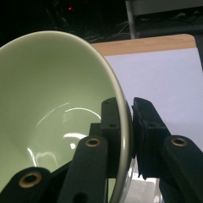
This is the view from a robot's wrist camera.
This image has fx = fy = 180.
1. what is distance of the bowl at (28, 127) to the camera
It's roughly 18.7 cm from the lens.
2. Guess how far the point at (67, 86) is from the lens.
Roughly 17.7 cm.
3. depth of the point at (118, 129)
Roughly 7.6 cm from the viewpoint.
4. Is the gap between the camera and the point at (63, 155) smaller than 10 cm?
No
